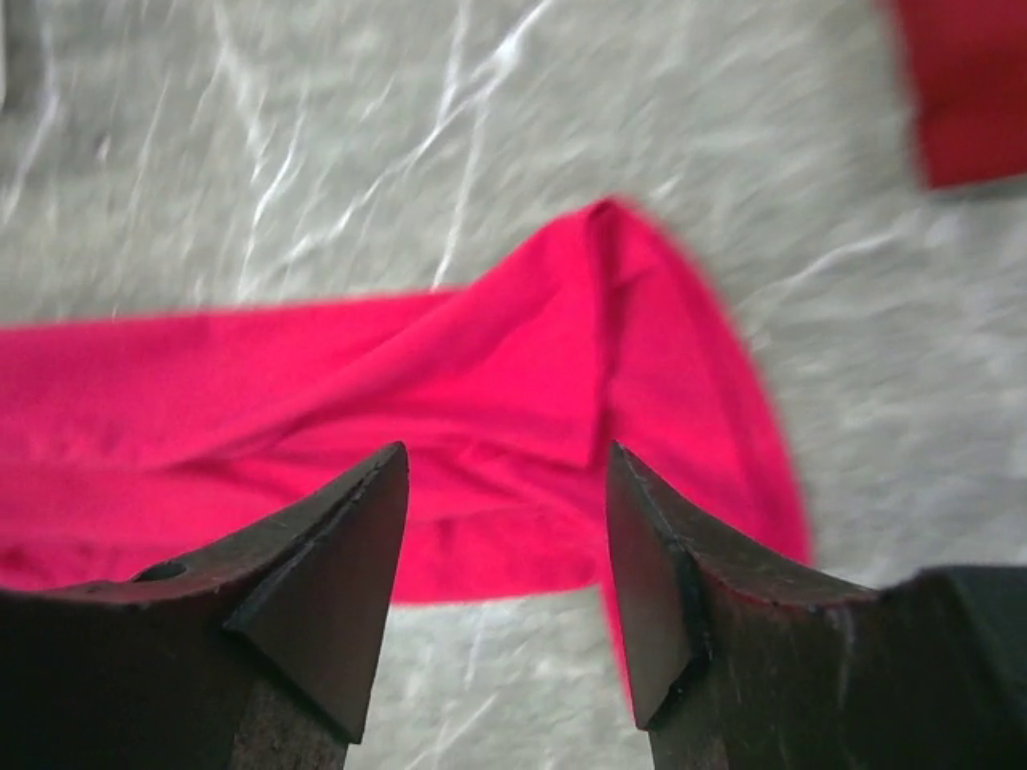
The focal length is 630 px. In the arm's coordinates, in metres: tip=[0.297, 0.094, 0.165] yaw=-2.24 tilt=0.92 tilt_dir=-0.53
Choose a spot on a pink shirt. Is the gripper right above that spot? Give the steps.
Pink shirt: at (321, 417)
Going straight down, the gripper lands at: (579, 432)
Gap right in the picture ≈ -0.119 m
Gap up in the picture ≈ 0.007 m
Picture right, in the arm's axes = (cos(yaw), sin(yaw)) = (cos(-2.24), sin(-2.24)) = (-0.620, -0.784)
Picture up, in the arm's axes = (-sin(yaw), cos(yaw)) = (0.784, -0.620)
Move = gap right × picture right + gap up × picture up = -0.119 × (-0.620, -0.784) + 0.007 × (0.784, -0.620) = (0.079, 0.089) m
Target = tip + move = (0.297, 0.094) + (0.079, 0.089) = (0.376, 0.183) m
Length of the move = √(0.079² + 0.089²) = 0.119 m
Lined up (within 0.02 m)? 0.119 ≥ 0.02, so no
